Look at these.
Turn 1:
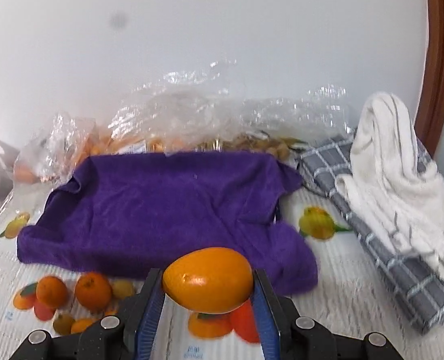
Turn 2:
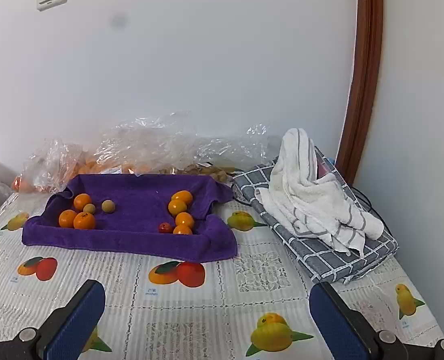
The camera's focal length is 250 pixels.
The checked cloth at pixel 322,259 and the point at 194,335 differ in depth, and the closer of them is the point at 194,335.
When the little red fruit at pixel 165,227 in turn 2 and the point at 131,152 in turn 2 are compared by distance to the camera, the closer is the little red fruit at pixel 165,227 in turn 2.
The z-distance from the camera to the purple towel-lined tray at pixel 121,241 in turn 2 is 0.366 m.
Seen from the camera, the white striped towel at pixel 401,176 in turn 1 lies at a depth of 0.248 m.
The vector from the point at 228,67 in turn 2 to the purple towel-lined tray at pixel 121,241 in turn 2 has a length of 0.467 m.
